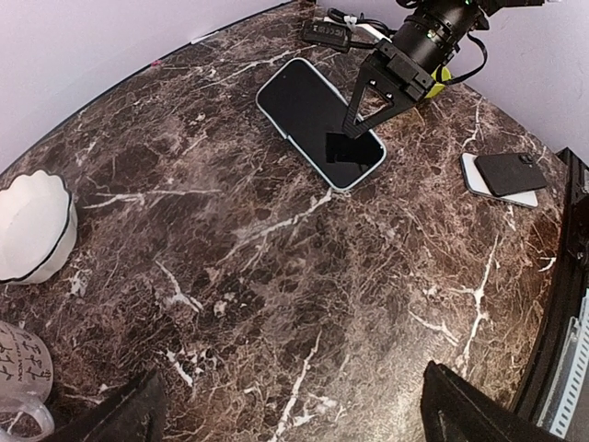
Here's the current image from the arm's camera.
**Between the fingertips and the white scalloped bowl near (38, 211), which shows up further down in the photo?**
the fingertips

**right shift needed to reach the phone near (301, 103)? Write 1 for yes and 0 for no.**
1

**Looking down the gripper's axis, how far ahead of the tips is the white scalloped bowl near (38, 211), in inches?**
8.4

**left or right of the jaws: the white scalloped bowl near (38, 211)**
left

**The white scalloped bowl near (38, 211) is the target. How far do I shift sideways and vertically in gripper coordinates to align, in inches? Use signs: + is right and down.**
-12.0, 0.9

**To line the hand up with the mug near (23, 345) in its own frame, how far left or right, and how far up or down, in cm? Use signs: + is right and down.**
-23.8, 9.4

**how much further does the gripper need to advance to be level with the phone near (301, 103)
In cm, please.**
29.8

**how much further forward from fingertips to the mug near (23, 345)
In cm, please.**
7.2

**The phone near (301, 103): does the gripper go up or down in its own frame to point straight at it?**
up

